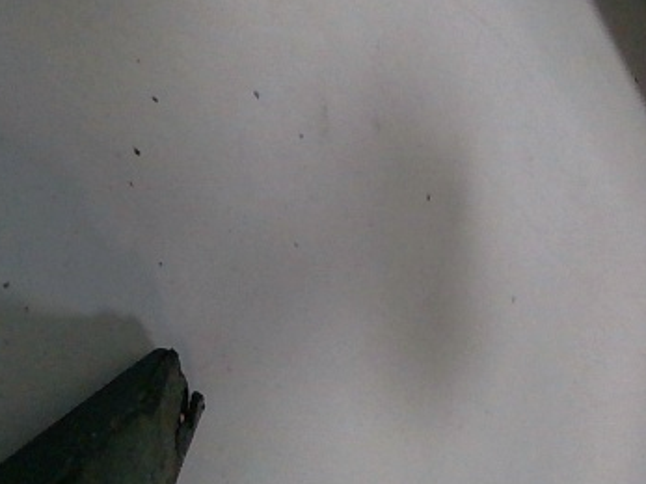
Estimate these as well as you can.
Point (444, 382) nearer to the lens than point (90, 391)? (yes/no) -> No
Depth estimate for point (522, 328), please. -> 18.9 cm
Out of point (343, 118) and point (207, 60), which one is the farther away? -> Point (343, 118)
How far from point (343, 118) is point (177, 304)? -> 4.7 cm
What depth does the camera see point (79, 343) at? -> 9.7 cm
What is the distance between the camera and point (177, 304)? -> 10.7 cm
